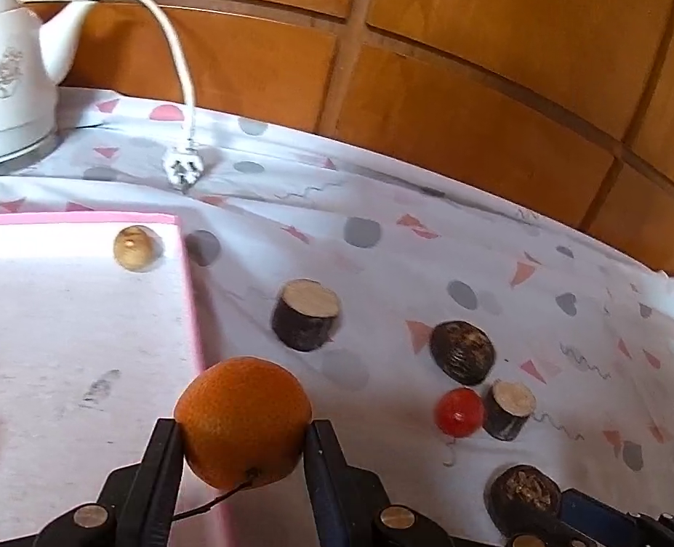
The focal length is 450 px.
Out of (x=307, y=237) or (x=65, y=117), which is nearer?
(x=307, y=237)

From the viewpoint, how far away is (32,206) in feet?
0.88

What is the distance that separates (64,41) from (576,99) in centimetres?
55.1

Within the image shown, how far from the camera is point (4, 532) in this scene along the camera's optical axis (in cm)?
11.2

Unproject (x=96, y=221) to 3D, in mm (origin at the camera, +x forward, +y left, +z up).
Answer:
(244, 145, 35)

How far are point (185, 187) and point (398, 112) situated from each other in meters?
0.25

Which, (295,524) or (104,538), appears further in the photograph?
(295,524)

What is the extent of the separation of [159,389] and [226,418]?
106mm

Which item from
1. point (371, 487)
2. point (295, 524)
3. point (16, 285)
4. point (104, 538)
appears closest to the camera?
point (104, 538)

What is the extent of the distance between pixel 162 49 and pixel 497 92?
0.37m

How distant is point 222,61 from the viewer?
1.404 ft

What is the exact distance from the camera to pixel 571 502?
194 millimetres

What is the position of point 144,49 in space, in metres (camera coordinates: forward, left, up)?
(0.407, 0.193, 0.248)

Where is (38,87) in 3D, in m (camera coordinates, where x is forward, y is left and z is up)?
(0.300, 0.246, 0.171)

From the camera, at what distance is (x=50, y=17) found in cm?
36.1

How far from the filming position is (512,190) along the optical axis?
1.752 feet

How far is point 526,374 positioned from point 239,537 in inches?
9.70

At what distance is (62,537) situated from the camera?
0.187ft

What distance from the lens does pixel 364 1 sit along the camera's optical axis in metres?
0.41

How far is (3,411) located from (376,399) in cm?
19.3

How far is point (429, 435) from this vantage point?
233 mm

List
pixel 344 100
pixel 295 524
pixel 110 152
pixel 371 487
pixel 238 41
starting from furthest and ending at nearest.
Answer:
pixel 344 100, pixel 238 41, pixel 110 152, pixel 295 524, pixel 371 487

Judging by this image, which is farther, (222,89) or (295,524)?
(222,89)
